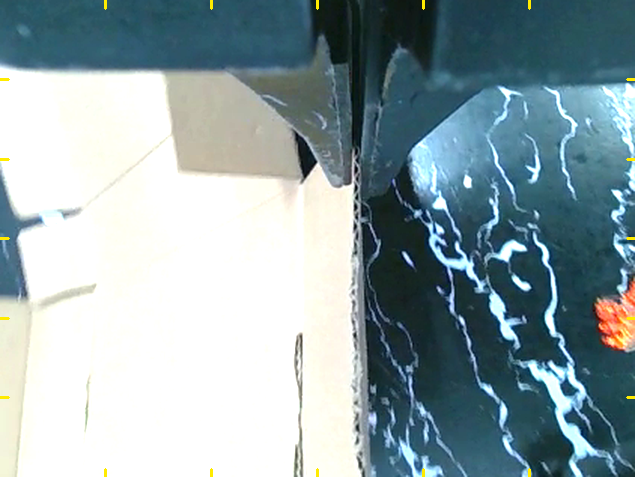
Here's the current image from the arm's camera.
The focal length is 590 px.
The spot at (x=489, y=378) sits 35 cm from the camera.
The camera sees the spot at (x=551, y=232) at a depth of 34 cm.
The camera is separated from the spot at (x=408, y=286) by 37 cm.
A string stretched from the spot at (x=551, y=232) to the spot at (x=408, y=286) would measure 9 cm.
